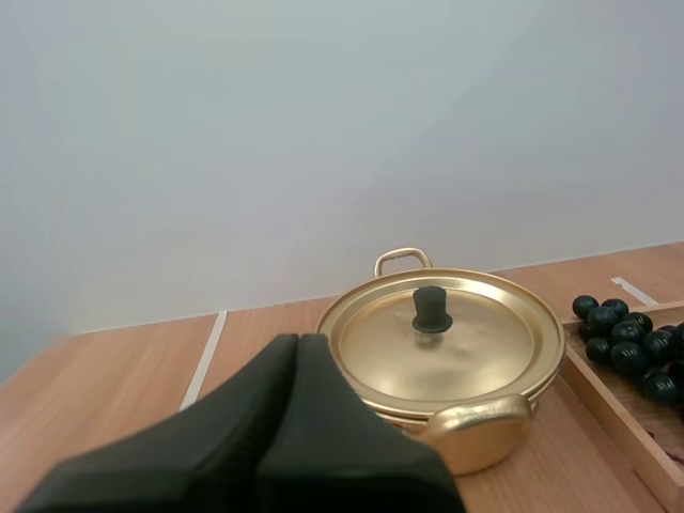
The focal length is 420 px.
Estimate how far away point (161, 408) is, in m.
0.366
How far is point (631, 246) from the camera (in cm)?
51.1
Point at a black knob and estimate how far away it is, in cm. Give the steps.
Position in the image: (430, 308)
Endpoints: (432, 285), (432, 333)
Size in pixels = 333 - 285 = 48 px
Physical size ≈ 3.3 cm
Distance from the camera = focal length · physical size / size in pixels = 420 · 3.3 / 48 = 28.9 cm
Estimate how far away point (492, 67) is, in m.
0.417
